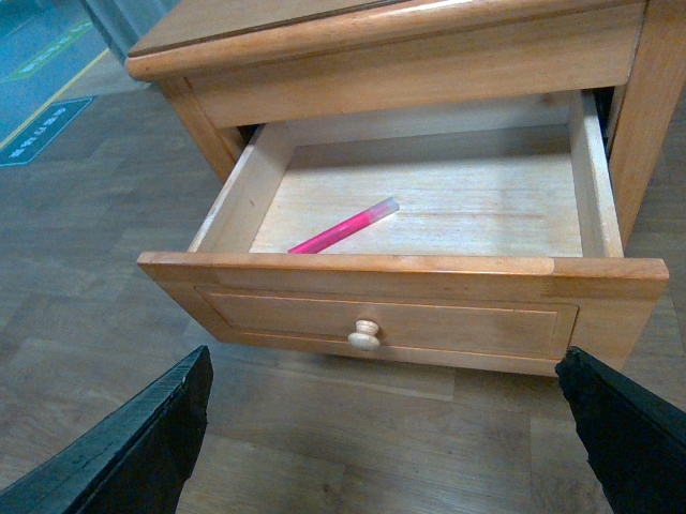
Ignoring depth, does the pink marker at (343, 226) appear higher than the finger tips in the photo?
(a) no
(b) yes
b
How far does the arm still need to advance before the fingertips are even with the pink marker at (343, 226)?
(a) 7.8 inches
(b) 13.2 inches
b
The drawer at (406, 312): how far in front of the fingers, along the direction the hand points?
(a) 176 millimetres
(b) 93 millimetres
a
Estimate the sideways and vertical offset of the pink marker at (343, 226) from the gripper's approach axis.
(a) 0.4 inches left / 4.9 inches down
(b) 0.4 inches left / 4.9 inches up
a
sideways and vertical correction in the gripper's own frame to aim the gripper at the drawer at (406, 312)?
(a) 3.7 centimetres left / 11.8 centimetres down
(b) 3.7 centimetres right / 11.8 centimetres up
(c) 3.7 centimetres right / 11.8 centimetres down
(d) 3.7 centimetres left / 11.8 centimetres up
c
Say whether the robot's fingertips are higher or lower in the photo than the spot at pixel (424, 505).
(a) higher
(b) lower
a
